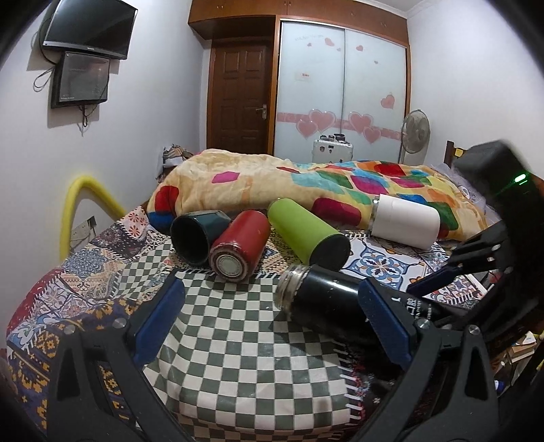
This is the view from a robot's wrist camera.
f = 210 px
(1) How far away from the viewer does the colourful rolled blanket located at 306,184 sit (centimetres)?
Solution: approximately 64.1 centimetres
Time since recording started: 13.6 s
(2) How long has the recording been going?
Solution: It has been going for 13.6 s.
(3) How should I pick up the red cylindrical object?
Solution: Grip it gently around its sides.
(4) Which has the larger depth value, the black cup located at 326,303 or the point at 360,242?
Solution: the point at 360,242
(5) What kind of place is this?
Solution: It looks like a bedroom, with patterned cloths spread out in front of a colourful blanket.
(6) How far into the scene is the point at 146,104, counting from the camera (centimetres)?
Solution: approximately 130.9 centimetres
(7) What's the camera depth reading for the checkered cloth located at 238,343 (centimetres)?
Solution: approximately 17.1 centimetres
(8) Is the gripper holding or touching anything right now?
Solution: It seems to be at the black cylindrical object with a silvery rim, but a firm grasp isn't clear.
